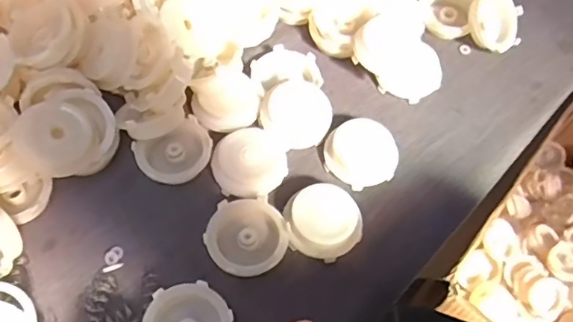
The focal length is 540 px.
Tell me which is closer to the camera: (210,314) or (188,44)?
(210,314)

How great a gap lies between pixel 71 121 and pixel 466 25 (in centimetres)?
32.5

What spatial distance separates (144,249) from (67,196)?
71 mm

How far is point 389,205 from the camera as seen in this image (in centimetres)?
39.3

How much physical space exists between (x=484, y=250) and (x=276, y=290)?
54.2 cm

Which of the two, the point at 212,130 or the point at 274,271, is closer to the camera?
the point at 274,271

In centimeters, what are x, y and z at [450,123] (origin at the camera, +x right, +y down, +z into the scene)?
(13.1, -3.0, 43.3)

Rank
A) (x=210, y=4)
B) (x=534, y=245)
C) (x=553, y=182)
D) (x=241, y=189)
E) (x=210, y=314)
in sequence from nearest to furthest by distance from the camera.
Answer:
(x=210, y=314), (x=241, y=189), (x=210, y=4), (x=534, y=245), (x=553, y=182)

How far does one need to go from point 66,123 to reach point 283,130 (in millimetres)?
154

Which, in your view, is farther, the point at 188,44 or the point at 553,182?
the point at 553,182

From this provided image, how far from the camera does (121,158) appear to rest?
15.59 inches

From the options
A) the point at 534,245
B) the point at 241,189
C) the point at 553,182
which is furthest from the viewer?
the point at 553,182

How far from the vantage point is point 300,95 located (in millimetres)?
415

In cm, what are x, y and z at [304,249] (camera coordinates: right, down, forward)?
(1.2, 6.0, 36.7)

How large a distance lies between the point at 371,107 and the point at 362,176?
0.069m

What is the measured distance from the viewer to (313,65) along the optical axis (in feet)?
1.434

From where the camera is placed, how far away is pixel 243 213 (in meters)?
0.372

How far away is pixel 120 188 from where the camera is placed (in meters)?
0.391

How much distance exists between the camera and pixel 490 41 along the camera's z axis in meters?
0.452

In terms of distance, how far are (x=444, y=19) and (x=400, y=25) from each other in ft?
0.201

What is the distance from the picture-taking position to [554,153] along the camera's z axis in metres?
1.033

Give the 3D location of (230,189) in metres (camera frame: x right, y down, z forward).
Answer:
(-0.041, 0.021, 0.385)

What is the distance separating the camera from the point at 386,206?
39.2cm
